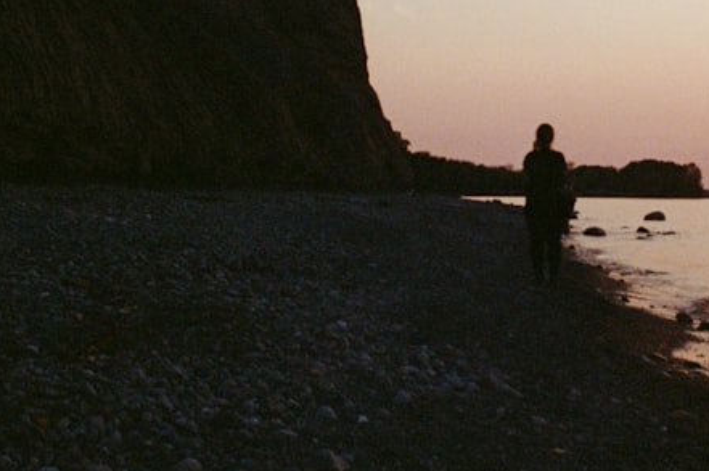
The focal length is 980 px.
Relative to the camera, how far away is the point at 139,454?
7965mm

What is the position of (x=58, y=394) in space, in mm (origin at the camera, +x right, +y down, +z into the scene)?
(-2330, 1255, 8602)

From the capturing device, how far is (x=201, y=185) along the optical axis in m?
40.0

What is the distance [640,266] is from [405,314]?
3401cm

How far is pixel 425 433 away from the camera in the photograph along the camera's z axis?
9716 mm

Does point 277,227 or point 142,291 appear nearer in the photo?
point 142,291

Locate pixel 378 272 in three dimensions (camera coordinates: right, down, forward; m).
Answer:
(0.51, 0.71, 19.69)

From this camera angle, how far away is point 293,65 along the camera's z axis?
67348 millimetres

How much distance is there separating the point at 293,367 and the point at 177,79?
29.8m

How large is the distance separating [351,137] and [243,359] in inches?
2267

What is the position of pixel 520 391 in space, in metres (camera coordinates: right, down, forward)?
(2.06, 1.93, 12.24)

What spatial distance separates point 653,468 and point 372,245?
49.7 feet

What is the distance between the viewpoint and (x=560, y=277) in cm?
2894

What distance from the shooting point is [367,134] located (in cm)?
7086

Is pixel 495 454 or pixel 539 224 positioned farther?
pixel 539 224

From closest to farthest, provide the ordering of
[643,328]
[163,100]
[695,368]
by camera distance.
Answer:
[695,368], [643,328], [163,100]

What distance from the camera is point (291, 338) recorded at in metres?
12.0

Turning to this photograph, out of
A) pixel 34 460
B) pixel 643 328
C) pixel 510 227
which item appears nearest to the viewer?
pixel 34 460

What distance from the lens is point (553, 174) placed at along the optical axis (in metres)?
20.9

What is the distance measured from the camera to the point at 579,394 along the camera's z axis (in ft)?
41.7

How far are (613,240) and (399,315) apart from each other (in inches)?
2244

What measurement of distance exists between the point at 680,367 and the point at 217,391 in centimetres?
1032

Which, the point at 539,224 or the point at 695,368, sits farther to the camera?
the point at 539,224
